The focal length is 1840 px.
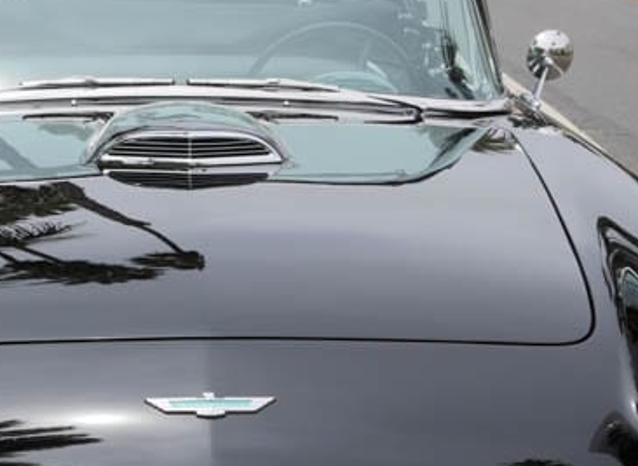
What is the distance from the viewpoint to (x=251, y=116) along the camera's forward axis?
413 centimetres

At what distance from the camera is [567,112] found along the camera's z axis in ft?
41.5

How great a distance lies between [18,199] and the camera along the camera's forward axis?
351 centimetres

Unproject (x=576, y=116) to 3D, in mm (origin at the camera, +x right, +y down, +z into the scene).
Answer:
(1704, -771, 12503)

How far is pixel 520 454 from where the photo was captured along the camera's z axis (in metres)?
2.88

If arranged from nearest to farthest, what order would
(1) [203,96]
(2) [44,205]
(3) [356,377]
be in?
(3) [356,377] < (2) [44,205] < (1) [203,96]

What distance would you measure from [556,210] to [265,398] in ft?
3.28

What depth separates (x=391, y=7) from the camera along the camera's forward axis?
4748 millimetres

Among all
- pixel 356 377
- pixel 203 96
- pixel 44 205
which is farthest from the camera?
pixel 203 96

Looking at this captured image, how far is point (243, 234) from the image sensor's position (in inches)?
131

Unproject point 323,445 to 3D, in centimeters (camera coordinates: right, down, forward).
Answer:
(1, 33, 282)

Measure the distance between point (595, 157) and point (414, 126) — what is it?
41 cm

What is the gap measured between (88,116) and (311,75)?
0.64 m

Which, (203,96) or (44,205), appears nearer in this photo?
(44,205)

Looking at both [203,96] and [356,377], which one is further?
[203,96]

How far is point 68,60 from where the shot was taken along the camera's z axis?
4.40m

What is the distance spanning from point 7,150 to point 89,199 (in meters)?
0.43

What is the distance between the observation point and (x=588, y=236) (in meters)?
3.51

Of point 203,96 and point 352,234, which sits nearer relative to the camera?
point 352,234

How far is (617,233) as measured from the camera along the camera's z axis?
140 inches

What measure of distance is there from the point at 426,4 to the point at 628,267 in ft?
5.17

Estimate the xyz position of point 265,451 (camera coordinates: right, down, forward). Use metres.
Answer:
(-0.08, 0.33, 2.80)

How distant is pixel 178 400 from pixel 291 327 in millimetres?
266
